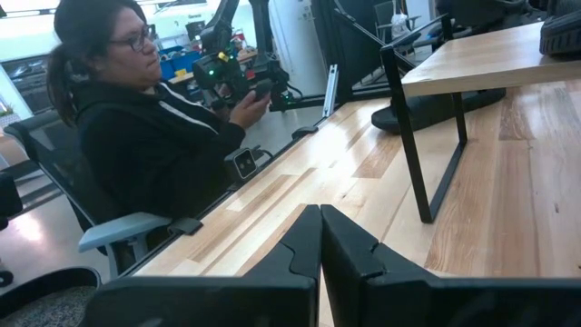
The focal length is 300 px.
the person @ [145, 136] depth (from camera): 52.6 cm
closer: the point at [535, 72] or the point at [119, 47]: the point at [535, 72]
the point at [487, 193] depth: 31.7 cm
